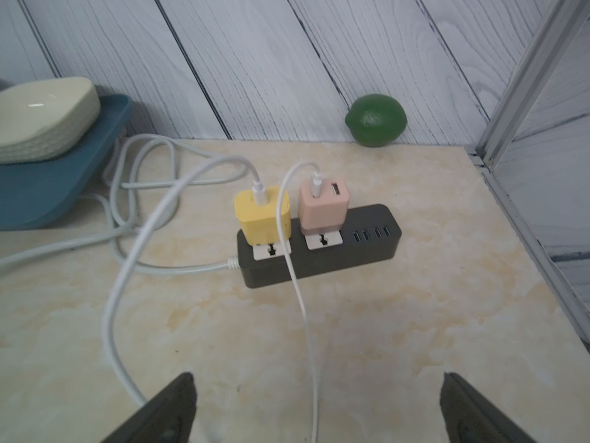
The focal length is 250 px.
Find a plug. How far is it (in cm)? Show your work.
Pixel: (322, 211)
Opposite edges: (321, 180), (327, 233)
Span in the image = √((327 − 321)² + (233 − 180)²) = 53 px
Actual span ≈ 4.6 cm
Distance from the camera = focal length × actual span ÷ span in the image = 250 × 4.6 ÷ 53 = 21.7 cm
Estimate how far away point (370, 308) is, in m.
0.223
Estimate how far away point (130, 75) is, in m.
0.341
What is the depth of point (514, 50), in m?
0.299
